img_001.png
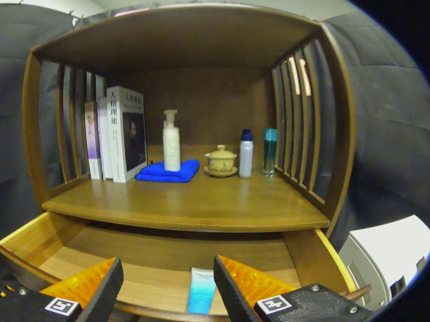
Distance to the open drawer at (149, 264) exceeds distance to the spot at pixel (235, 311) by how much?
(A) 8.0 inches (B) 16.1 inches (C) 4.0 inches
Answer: A
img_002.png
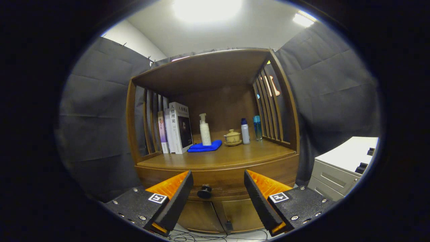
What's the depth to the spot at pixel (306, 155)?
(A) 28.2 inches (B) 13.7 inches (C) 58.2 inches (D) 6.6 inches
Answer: A
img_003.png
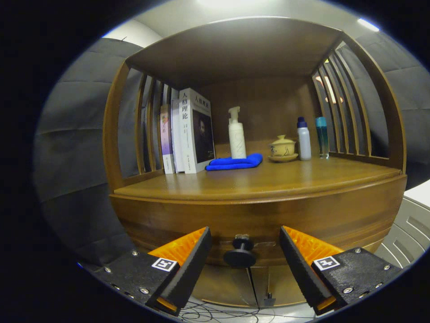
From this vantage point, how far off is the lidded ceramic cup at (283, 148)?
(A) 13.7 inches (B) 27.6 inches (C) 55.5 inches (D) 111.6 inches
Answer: A
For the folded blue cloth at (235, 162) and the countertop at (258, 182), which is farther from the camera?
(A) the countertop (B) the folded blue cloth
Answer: B
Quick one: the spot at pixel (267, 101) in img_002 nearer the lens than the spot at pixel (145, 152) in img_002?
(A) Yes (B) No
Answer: A
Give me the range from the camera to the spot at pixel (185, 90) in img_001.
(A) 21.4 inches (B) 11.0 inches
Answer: A
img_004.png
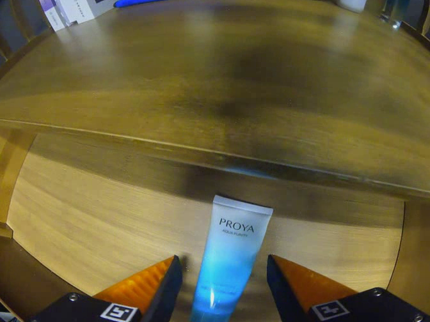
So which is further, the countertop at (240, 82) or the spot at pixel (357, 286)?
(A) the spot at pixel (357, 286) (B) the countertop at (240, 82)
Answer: A
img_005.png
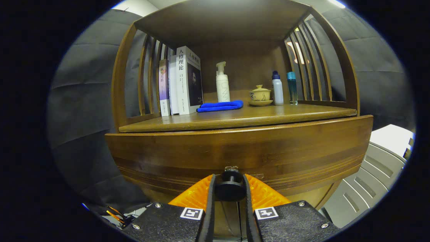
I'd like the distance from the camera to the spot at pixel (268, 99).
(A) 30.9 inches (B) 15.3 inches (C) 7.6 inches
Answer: B
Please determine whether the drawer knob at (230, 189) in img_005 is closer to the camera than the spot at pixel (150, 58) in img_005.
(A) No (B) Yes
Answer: B
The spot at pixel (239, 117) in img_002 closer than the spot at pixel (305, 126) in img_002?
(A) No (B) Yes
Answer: B
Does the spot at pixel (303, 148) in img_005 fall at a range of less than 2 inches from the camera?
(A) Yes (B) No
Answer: B
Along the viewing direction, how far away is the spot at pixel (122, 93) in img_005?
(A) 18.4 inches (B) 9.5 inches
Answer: B
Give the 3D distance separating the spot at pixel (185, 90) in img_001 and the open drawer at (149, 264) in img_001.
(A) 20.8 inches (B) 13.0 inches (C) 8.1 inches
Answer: A
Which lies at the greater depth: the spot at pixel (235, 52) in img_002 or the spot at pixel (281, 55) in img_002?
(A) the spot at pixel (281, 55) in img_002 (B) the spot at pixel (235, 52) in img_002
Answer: A
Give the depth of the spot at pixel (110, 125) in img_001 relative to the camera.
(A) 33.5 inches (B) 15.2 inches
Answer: B
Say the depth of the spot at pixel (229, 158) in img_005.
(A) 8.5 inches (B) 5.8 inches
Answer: B
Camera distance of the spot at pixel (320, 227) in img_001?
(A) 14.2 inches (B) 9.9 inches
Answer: B
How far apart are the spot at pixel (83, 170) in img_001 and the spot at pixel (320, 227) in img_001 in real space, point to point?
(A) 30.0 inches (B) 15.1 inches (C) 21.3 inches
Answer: C
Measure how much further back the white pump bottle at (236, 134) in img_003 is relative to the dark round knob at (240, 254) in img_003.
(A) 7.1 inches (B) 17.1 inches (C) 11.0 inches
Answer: C
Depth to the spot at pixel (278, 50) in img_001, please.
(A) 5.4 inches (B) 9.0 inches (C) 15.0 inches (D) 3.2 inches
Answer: C
